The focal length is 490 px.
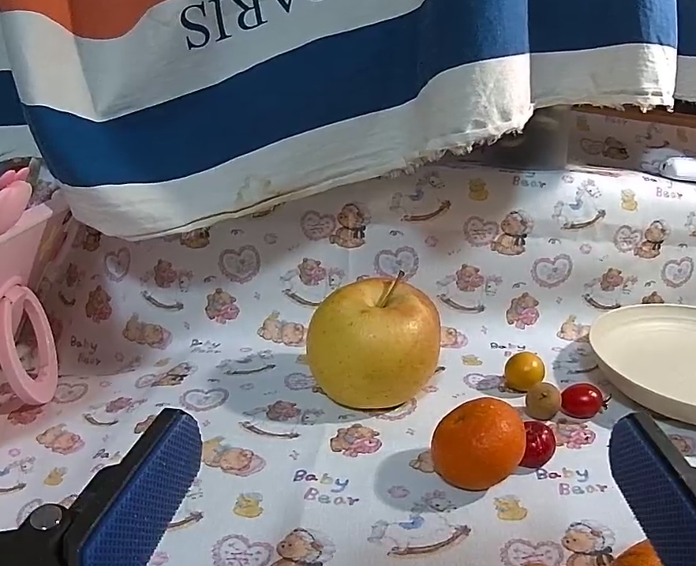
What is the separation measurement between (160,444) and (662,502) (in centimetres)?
10.3

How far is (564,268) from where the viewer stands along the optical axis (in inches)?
14.95

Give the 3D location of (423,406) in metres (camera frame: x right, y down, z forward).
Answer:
(0.049, 0.083, 0.312)

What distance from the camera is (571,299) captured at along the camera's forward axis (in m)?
0.396

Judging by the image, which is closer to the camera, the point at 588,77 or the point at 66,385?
the point at 588,77

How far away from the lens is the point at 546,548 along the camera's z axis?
0.184 m

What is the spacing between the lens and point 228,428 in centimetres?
29.6

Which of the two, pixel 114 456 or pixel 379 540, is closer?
pixel 379 540

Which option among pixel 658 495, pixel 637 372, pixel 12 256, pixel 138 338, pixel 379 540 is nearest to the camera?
pixel 658 495

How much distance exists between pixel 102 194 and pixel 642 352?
43.8 cm

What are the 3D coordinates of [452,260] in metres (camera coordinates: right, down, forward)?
(0.085, -0.019, 0.390)

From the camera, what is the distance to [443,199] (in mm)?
373

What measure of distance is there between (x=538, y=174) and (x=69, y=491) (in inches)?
16.09

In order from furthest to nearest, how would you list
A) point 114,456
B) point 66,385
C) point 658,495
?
point 66,385, point 114,456, point 658,495

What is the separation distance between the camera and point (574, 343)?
0.384m

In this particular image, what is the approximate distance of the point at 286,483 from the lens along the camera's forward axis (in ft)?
0.800

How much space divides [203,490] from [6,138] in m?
0.440

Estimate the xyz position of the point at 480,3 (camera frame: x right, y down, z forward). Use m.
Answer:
(0.077, -0.171, 0.252)

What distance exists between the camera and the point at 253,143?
333 millimetres

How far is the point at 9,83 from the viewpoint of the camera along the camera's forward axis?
39.5 centimetres

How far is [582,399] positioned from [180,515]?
0.247 m

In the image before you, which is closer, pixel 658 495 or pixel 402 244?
pixel 658 495

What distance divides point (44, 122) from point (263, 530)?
1.060 feet
